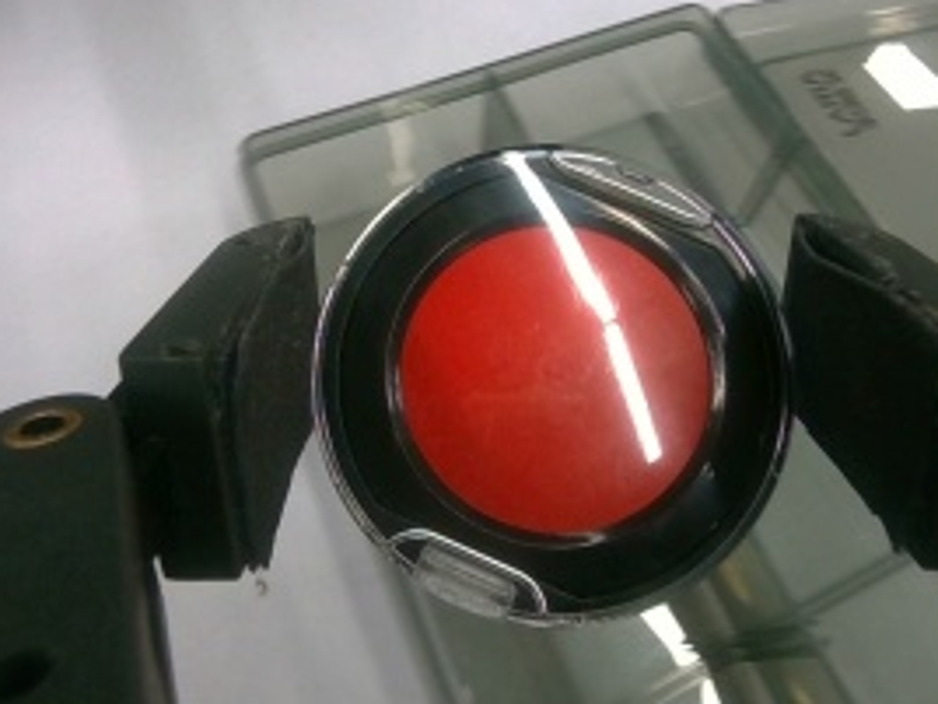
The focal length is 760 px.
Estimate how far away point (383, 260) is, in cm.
9.1
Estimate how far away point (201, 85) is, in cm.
24.1
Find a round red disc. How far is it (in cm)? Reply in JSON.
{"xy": [554, 380], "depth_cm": 8.6}
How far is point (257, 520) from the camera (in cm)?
7.4
